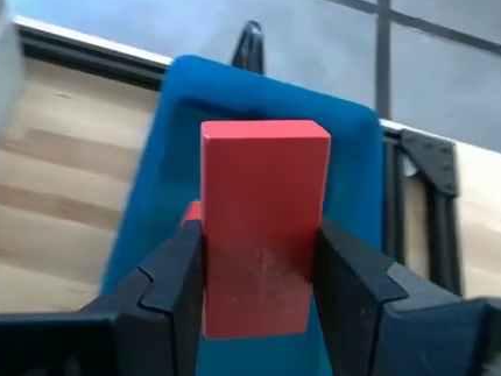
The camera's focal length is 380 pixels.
Input: Hey, quick question: would the orange-red block at (263, 156) be too wide for the gripper if the fingers open to 12 millimeters?
Output: yes
Input: Vertically in the frame, which direction is the orange-red block at (263, 156) from the blue bin at (212, 91): down or up?
Output: down
Input: The orange-red block at (263, 156) is staying where it is; to get the blue bin at (212, 91) there, must it go farther from the camera or closer to it?
Output: closer
